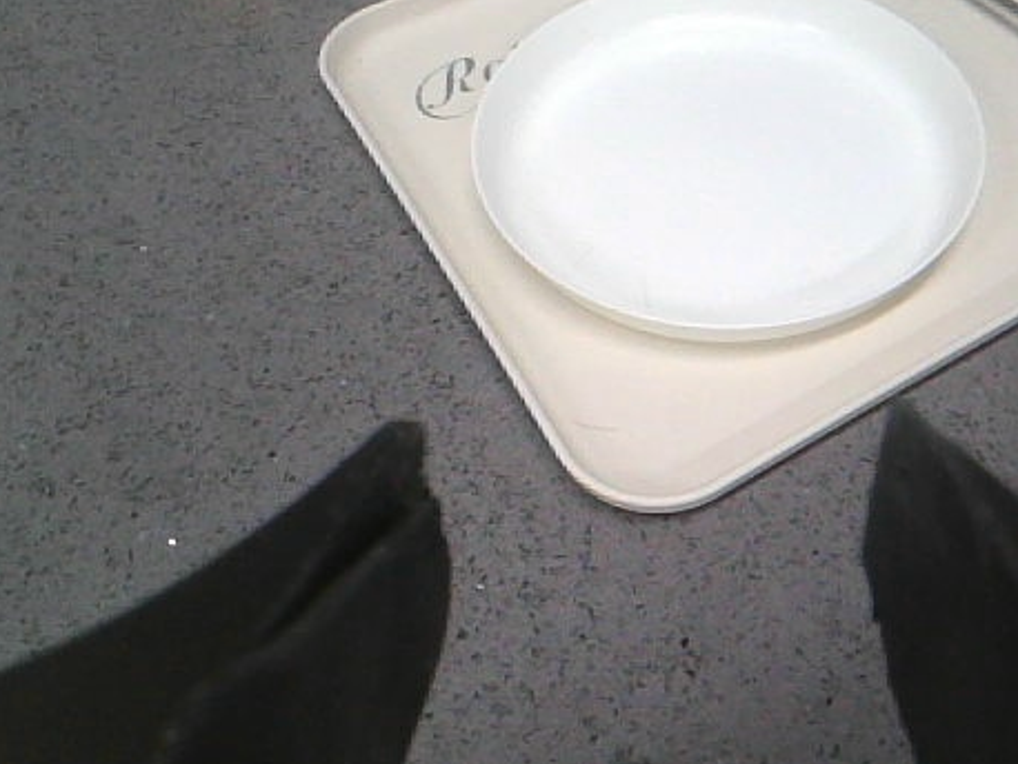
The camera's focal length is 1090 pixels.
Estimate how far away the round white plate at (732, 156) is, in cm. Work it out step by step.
Physical size ≈ 18.0 cm
Edges: (474, 156), (983, 156)
Size in the image = 983 - 474 = 509 px
Distance = focal length · physical size / size in the image = 1090 · 18.0 / 509 = 38.5 cm
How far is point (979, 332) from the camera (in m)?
0.341
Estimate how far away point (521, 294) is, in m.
0.366
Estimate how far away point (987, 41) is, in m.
0.443
